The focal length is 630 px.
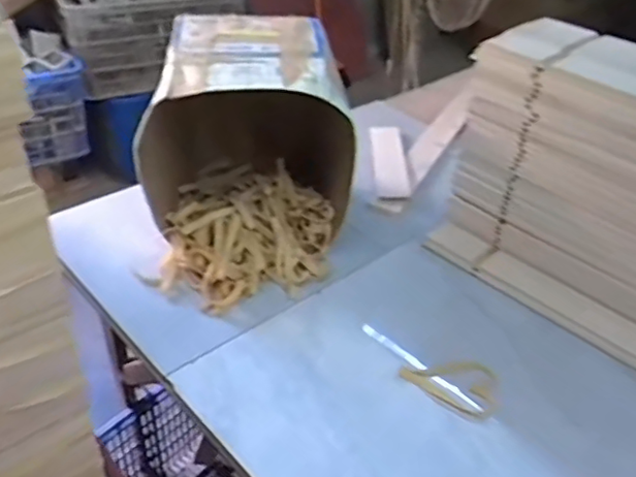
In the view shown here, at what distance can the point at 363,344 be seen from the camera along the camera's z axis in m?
0.80

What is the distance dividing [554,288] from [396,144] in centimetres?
49.5

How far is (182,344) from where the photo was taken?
79.0cm

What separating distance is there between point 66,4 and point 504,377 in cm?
181.3

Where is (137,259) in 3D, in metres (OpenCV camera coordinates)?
(-0.263, 0.031, 0.914)

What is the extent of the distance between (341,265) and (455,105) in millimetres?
415

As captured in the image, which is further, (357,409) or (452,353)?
(452,353)

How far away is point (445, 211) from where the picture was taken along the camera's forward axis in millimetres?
996

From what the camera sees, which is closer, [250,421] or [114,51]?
[250,421]

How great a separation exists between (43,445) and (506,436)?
0.49 metres

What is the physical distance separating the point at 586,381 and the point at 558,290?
15.0 centimetres

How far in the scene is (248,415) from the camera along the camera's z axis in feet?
2.37

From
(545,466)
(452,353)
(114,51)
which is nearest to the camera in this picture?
(545,466)

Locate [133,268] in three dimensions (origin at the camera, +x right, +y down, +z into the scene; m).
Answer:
(-0.266, 0.044, 0.905)

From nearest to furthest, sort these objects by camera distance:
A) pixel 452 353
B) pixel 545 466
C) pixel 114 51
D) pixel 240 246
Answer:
pixel 545 466 → pixel 452 353 → pixel 240 246 → pixel 114 51

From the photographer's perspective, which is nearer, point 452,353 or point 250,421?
point 250,421

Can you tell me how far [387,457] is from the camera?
0.68 metres

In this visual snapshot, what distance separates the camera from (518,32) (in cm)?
86.4

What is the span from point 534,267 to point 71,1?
67.93 inches

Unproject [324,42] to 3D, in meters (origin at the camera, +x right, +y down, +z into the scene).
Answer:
(0.010, -0.277, 0.888)

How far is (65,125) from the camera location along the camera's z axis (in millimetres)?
2017

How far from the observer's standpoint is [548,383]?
2.570 ft

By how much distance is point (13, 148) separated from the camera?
44.4 cm
